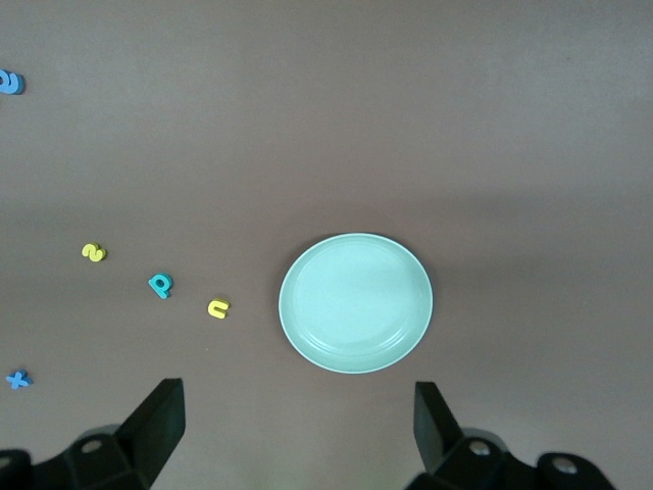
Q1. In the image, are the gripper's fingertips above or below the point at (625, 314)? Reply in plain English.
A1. The gripper's fingertips appear below the point at (625, 314) in the image.

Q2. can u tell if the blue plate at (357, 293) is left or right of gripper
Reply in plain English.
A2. From the hand's current position, the blue plate at (357, 293) is to the right.

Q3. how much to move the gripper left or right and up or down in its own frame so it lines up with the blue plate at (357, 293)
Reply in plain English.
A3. The sideways and vertical offset from the gripper's axis to the blue plate at (357, 293) is 52 mm right and 44 mm down.

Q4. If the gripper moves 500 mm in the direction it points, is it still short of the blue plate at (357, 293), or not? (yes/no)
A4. No

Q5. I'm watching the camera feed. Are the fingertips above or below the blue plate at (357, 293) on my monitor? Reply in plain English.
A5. In the shot, the fingertips are below the blue plate at (357, 293).

